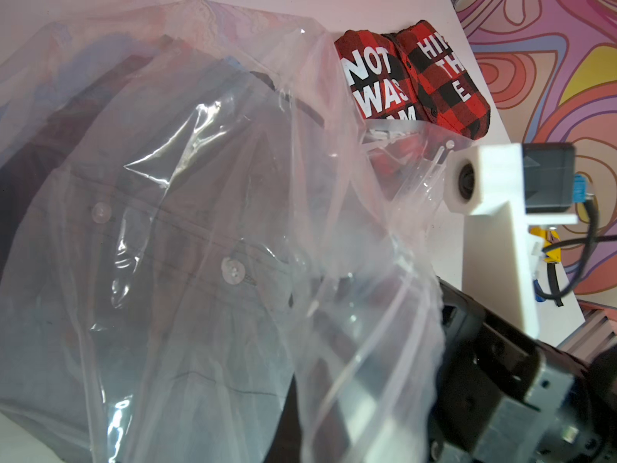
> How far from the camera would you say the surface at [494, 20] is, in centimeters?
58.1 cm
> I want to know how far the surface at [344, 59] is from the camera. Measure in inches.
14.8 in
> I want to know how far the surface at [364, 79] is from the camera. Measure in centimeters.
38.1 cm
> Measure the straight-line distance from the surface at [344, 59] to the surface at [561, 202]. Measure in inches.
13.6 in
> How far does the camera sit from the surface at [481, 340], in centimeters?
12.2 cm
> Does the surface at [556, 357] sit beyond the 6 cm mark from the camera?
yep
